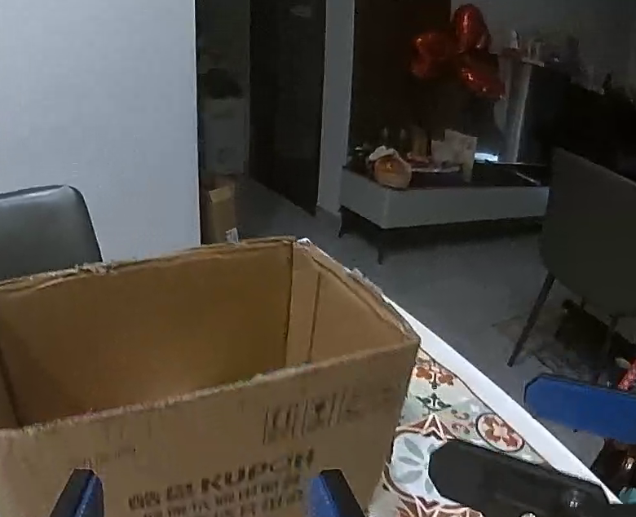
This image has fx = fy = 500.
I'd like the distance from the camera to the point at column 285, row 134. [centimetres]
That's 325.1 centimetres.
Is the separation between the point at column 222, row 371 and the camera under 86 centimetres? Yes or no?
Yes
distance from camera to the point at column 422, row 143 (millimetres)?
2771 millimetres from the camera.
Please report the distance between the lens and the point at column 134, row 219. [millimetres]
About 1412 millimetres.
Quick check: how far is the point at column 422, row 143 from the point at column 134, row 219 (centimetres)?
It's about 185.4 centimetres.
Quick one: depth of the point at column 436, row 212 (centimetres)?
The camera is 260.8 centimetres from the point at column 436, row 212.
